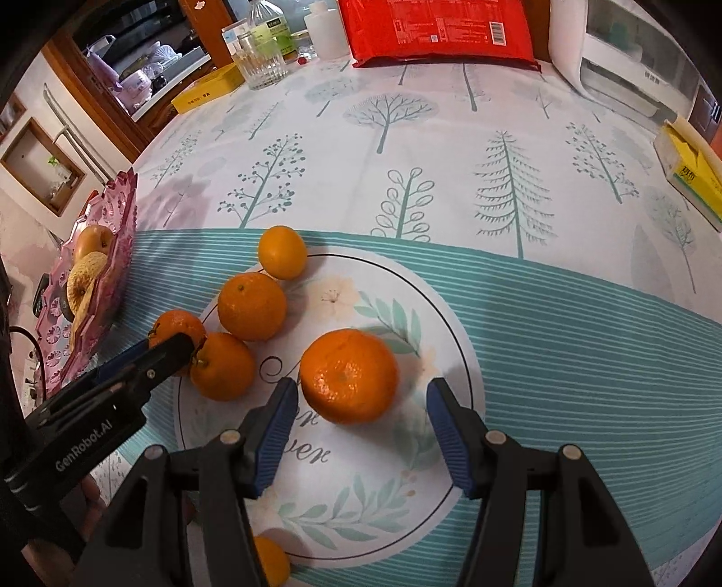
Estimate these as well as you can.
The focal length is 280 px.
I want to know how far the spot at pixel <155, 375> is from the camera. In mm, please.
111 millimetres.
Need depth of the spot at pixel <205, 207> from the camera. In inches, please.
9.0 inches.
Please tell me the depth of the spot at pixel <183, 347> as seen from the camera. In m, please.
0.137 metres.
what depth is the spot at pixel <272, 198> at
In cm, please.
20.9 centimetres.
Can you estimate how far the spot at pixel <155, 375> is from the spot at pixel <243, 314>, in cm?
6.1 centimetres.
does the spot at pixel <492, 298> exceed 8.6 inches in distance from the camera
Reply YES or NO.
NO.
